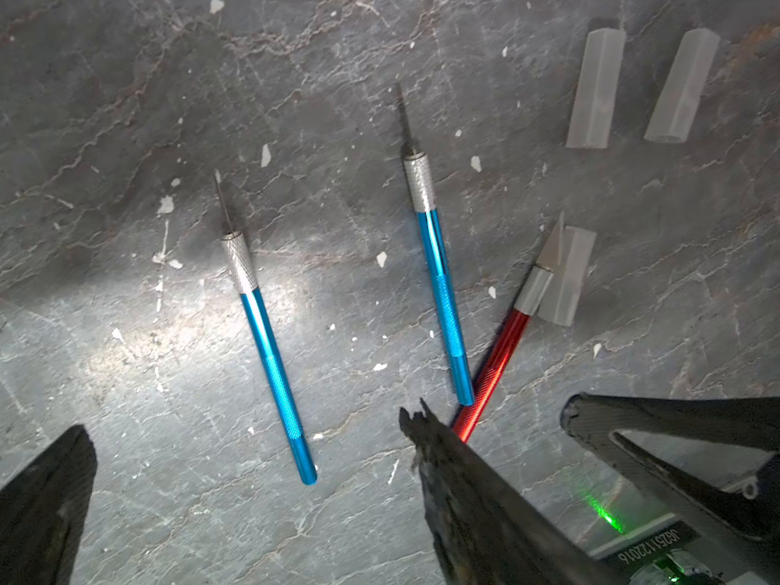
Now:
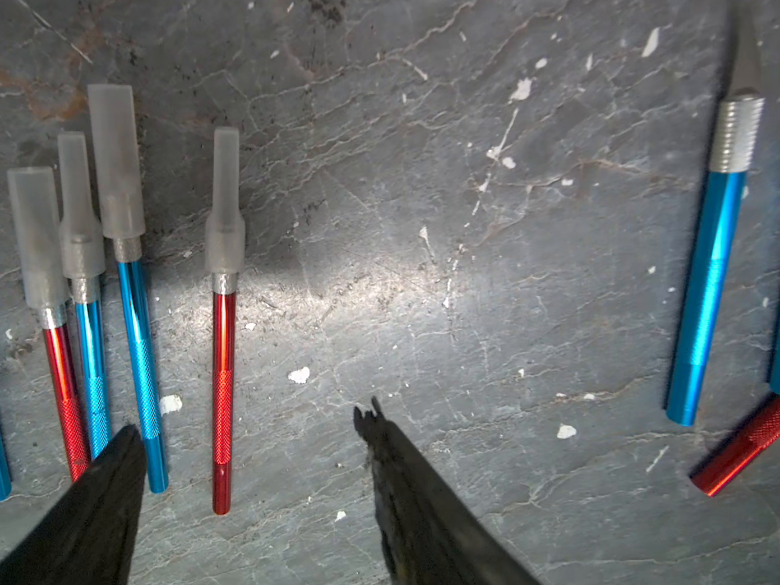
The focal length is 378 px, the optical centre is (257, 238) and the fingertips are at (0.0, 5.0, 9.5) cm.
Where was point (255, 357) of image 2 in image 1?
out of view
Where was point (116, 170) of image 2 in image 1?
out of view
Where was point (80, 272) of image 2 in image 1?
out of view
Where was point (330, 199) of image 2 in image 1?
[12, 321]
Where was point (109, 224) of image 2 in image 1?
out of view
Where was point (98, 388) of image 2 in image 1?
out of view
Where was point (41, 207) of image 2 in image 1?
out of view
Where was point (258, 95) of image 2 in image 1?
out of view
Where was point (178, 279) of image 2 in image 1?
out of view
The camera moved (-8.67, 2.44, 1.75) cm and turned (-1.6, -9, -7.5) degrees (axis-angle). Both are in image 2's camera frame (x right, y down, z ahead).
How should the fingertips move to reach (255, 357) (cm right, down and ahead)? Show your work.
Same point in image 1: out of view, so can't triangulate
Depth by eye ≈ 13.7 cm
Right of the camera ≈ -0.1 cm
Down from the camera ≈ 4.0 cm
From the fingertips = (right, down, depth) - fingertips = (-0.1, 4.0, 13.7) - (0.0, 5.0, 9.5) = (-0.1, -1.0, 4.2) cm
If I closed now, would that point be between the fingertips? no
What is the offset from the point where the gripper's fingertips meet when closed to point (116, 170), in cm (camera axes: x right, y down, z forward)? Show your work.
Same point in image 1: out of view, so can't triangulate
Depth by eye ≈ 10.6 cm
Right of the camera = (x - centre x) · depth / focal length = (116 - 257) · 10.6 / 378 = -4.0 cm
Down from the camera = (y - centre y) · depth / focal length = (170 - 238) · 10.6 / 378 = -1.9 cm
From the fingertips = (right, down, depth) - fingertips = (-4.0, -1.9, 10.6) - (0.0, 5.0, 9.5) = (-4.0, -6.9, 1.1) cm
If I closed now, would that point be between the fingertips? no
